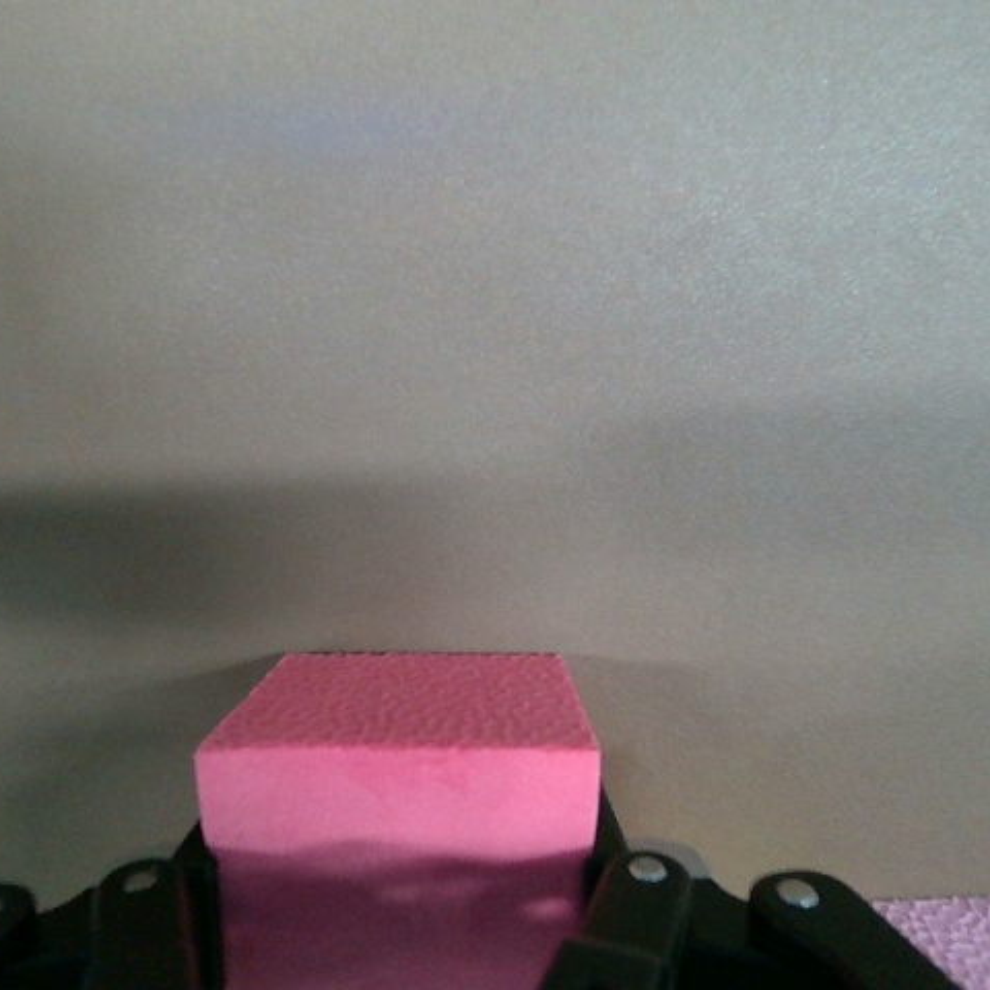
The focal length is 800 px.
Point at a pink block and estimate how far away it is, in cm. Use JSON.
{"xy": [397, 803], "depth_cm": 11.3}
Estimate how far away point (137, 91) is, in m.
0.161
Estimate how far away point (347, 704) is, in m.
0.133
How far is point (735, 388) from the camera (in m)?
0.165
